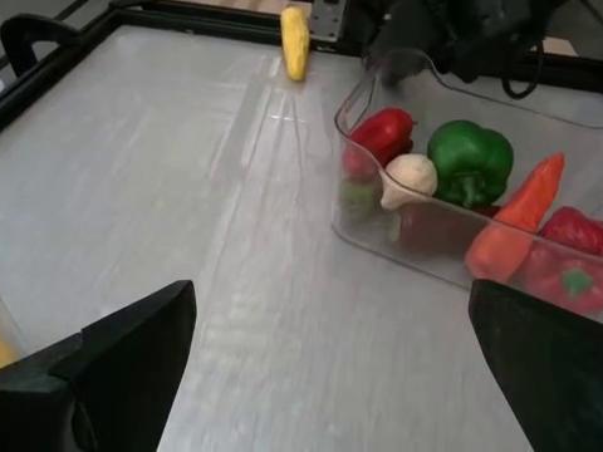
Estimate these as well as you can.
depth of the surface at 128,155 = 412 millimetres
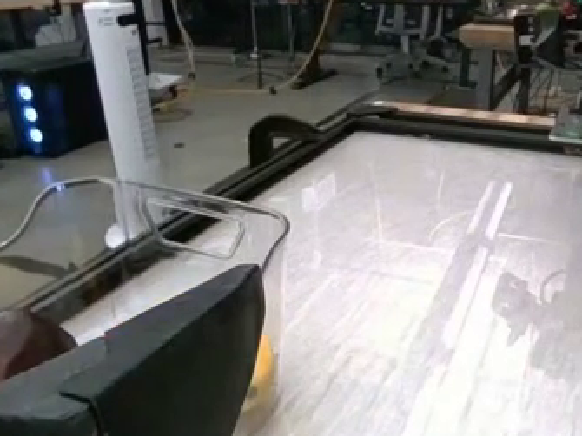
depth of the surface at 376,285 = 447 millimetres
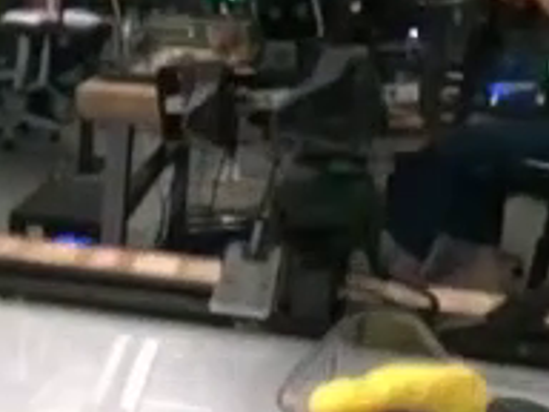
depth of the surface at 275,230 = 790 millimetres
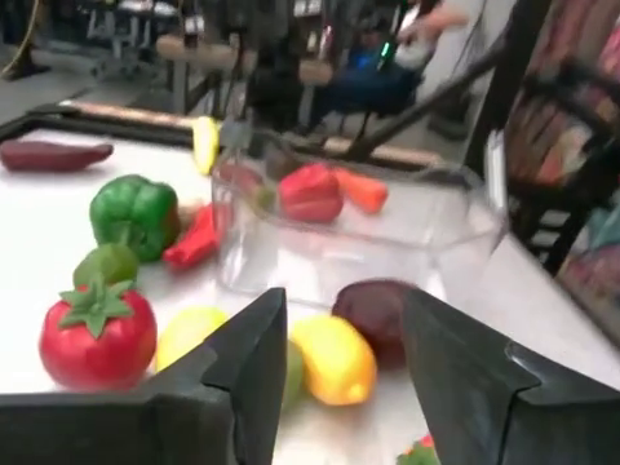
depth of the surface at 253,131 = 678 millimetres
